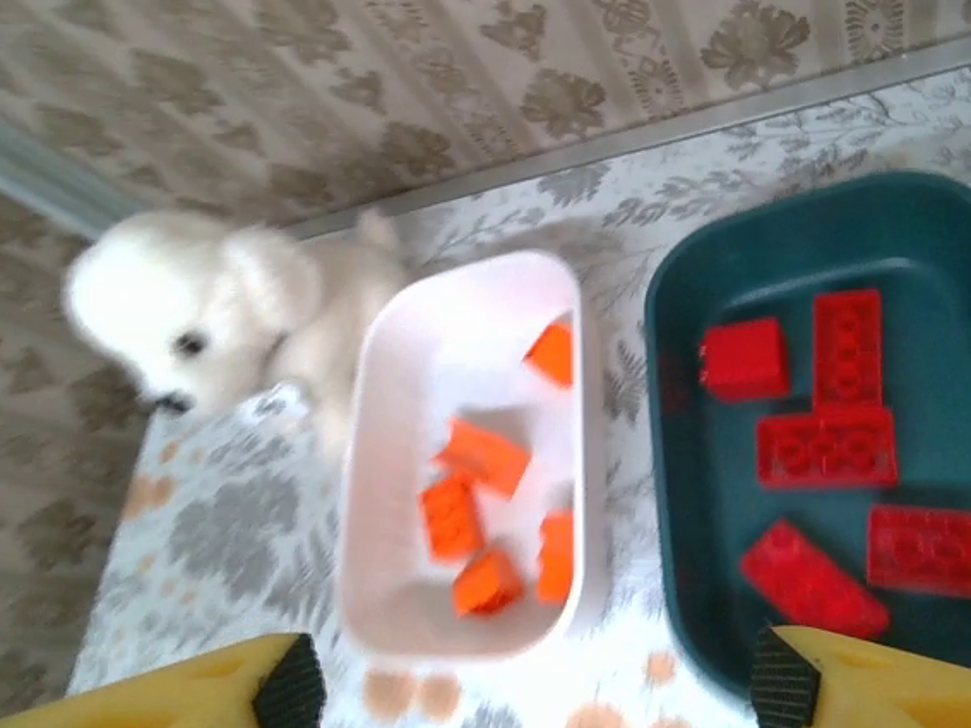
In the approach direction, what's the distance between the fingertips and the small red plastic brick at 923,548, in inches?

6.7

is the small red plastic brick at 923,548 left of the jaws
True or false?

False

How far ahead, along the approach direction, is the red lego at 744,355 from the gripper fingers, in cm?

26.5

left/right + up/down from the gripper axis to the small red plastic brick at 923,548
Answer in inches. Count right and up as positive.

+6.9, -4.4

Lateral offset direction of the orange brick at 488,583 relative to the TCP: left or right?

left

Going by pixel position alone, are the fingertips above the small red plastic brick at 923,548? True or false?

False

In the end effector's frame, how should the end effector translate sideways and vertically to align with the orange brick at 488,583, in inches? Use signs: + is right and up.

-0.9, -7.2

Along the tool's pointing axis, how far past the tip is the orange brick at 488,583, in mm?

236

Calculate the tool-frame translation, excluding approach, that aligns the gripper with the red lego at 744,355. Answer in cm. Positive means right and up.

+11.5, -5.4

